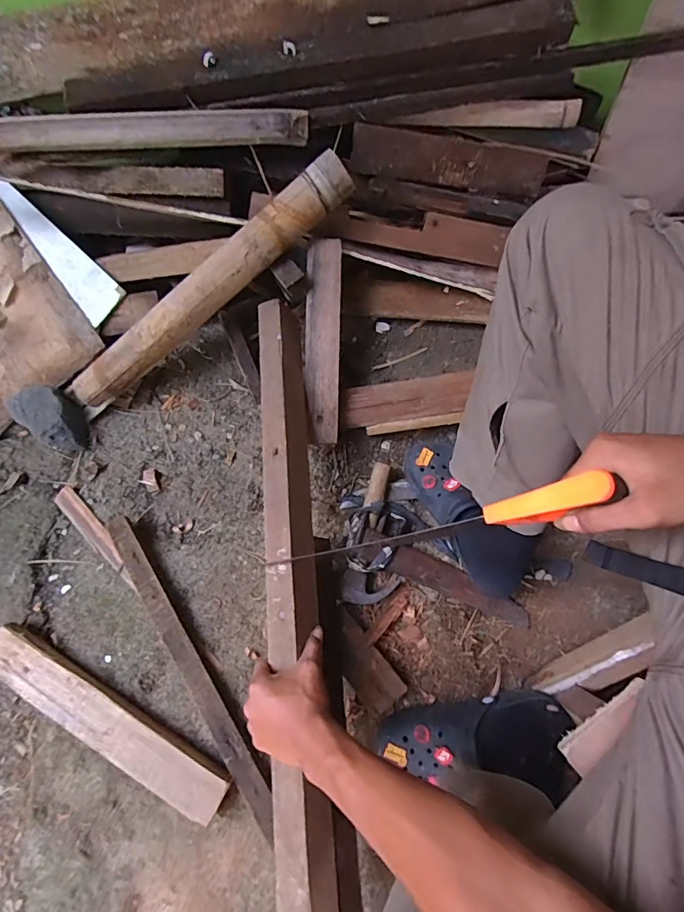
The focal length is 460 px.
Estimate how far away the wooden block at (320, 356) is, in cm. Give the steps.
Endpoints: (325, 239), (320, 446)
Actual span ≈ 31.6 cm
Span in pixels = sqrt((325 - 320)^2 + (446 - 239)^2) = 207 px
Distance = focal length * actual span / span in pixels = 460 * 31.6 / 207 = 70.2 cm
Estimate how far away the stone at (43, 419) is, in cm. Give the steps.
Endpoints: (14, 395), (88, 447)
Actual span ≈ 15.2 cm
Span in pixels = sqrt((88 - 14)^2 + (447 - 395)^2) = 90 px
Distance = focal length * actual span / span in pixels = 460 * 15.2 / 90 = 77.7 cm
